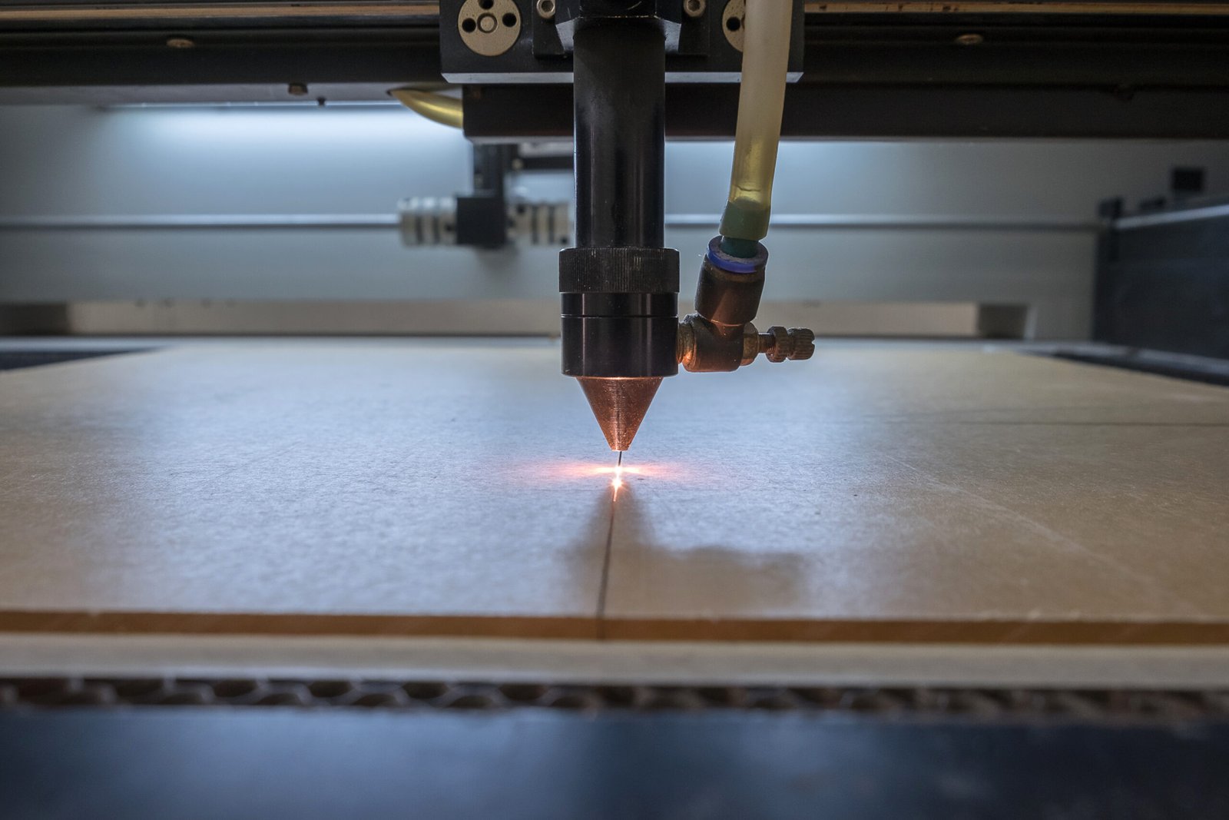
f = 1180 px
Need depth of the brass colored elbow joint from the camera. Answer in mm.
The camera is 314 mm from the brass colored elbow joint.
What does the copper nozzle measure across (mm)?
19 mm or so.
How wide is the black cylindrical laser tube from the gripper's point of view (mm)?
It measures about 22 mm.
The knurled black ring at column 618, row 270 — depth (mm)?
Close to 293 mm.
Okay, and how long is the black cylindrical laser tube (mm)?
Around 90 mm long.
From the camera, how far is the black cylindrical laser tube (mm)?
Roughly 295 mm from the viewpoint.
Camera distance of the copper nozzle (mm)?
312 mm.
